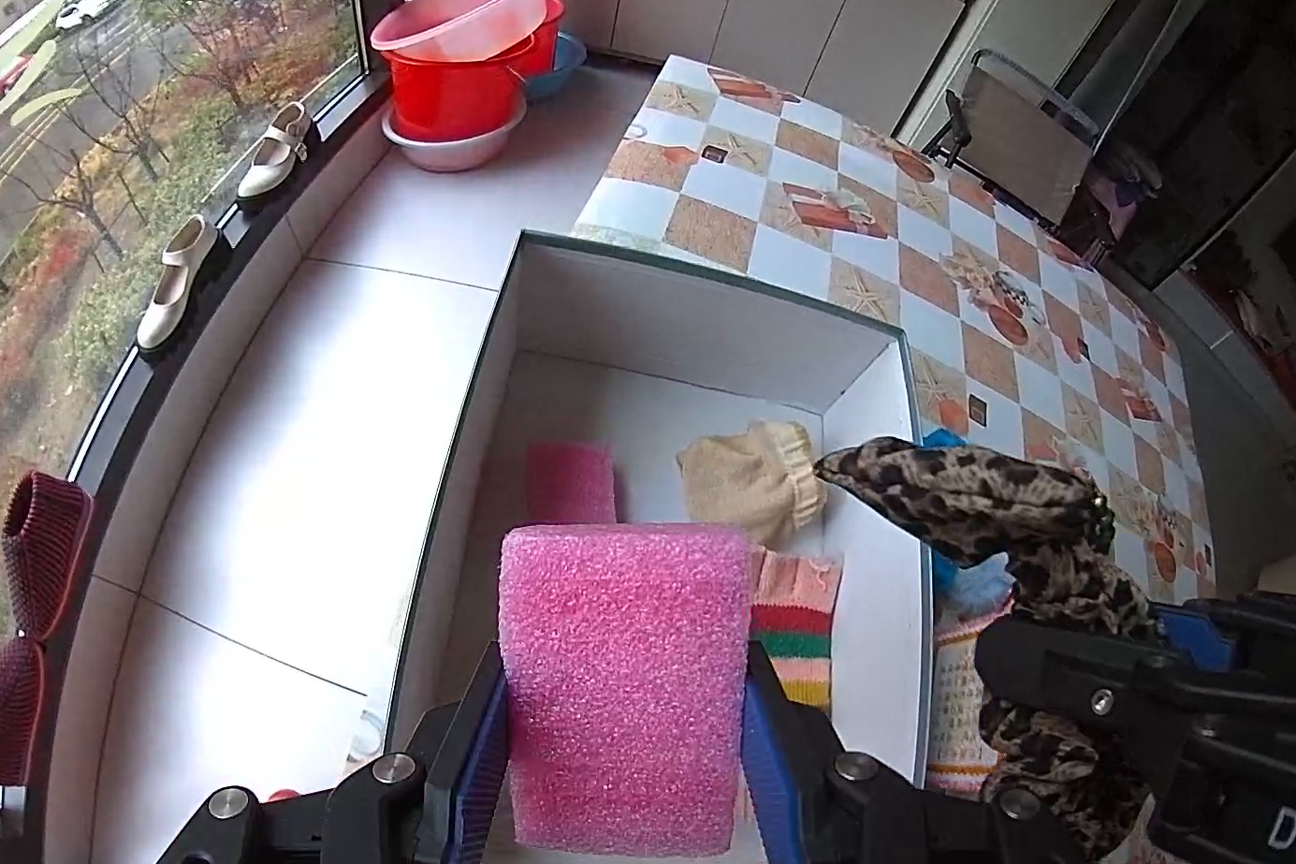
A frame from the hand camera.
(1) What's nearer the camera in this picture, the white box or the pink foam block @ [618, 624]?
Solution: The pink foam block, it seems.
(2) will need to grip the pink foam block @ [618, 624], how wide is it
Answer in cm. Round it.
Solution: I'd estimate 4 centimetres.
